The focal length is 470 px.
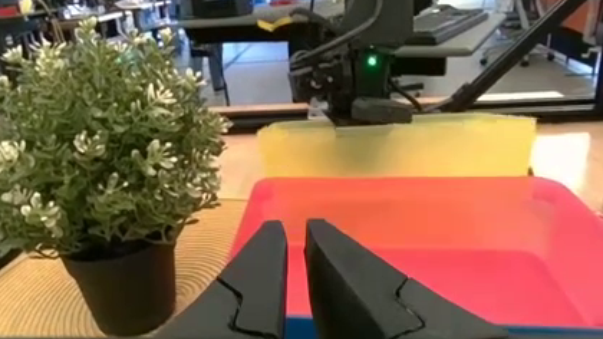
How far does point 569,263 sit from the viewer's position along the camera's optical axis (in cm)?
36.2

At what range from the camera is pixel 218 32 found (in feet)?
4.153

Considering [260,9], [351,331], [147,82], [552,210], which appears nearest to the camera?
[351,331]

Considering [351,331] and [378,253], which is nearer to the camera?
[351,331]

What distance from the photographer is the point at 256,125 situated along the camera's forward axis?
2.526ft

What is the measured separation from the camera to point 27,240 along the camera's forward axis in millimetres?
265

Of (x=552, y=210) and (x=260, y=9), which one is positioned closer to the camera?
(x=552, y=210)

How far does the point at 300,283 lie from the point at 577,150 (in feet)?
1.457

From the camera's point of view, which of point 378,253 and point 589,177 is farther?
point 589,177

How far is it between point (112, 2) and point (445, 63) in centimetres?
420.0

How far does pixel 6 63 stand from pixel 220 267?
240 millimetres

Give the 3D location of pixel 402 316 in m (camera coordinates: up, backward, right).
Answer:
(-0.019, -0.064, 0.013)

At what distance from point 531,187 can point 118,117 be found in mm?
318

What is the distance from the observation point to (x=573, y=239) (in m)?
0.353

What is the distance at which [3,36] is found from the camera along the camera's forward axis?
12.894 ft

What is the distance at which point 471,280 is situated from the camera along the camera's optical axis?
39.0 centimetres

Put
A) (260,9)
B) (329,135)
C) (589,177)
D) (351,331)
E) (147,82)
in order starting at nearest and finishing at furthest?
1. (351,331)
2. (147,82)
3. (329,135)
4. (589,177)
5. (260,9)

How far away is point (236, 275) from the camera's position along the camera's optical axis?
0.076 m

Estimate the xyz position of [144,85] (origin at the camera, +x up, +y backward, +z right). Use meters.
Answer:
(0.054, -0.291, -0.102)

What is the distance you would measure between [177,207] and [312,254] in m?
0.222

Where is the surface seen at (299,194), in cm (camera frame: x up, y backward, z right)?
(-2.2, -41.3, -0.3)

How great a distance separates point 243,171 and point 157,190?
1.078ft

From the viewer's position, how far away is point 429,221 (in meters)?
0.427
